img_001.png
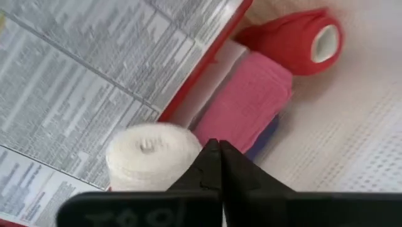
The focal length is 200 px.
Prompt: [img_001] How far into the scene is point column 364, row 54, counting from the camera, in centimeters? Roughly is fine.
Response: Approx. 28 cm.

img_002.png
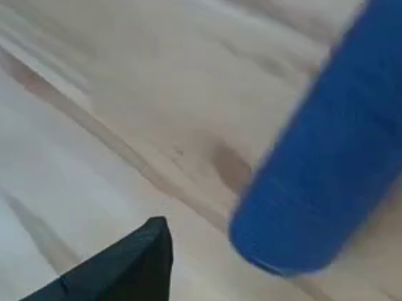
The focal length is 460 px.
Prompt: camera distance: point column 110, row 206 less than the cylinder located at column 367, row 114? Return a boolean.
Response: False

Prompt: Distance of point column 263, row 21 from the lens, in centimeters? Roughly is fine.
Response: Approx. 18 cm.

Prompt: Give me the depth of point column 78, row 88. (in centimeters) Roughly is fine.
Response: Approx. 28 cm.

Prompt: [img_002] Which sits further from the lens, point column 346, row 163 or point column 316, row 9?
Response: Point column 316, row 9.

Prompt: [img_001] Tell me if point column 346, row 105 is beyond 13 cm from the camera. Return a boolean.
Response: True

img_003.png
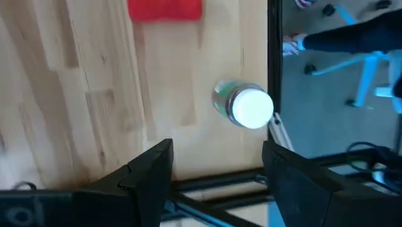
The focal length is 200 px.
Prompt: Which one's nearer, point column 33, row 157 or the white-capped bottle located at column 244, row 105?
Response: The white-capped bottle located at column 244, row 105.

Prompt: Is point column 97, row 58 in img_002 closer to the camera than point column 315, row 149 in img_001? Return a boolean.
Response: True

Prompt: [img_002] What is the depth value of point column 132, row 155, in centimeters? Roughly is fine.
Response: Approx. 25 cm.

